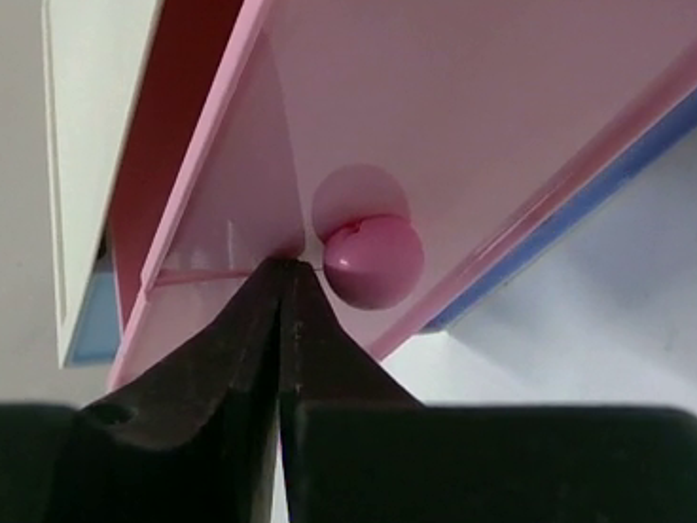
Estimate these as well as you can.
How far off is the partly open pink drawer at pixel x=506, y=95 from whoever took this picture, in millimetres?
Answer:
112 mm.
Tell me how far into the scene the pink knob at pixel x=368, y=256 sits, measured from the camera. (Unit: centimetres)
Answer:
13.6 cm.
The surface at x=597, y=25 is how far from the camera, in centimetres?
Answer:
10.2 cm.
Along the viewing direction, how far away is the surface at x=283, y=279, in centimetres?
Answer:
12.9 cm.
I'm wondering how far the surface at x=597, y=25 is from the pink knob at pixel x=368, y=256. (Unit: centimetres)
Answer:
5.6 cm.
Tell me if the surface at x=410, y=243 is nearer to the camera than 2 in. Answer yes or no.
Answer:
No.
